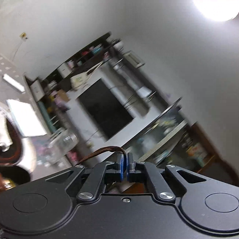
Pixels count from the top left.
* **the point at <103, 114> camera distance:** 248 centimetres
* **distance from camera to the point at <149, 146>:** 207 centimetres
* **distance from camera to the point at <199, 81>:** 218 centimetres
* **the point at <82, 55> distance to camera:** 244 centimetres
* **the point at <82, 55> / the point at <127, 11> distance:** 129 centimetres
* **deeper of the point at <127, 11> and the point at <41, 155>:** The point at <127, 11>
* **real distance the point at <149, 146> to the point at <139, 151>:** 17 centimetres
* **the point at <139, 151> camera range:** 205 centimetres
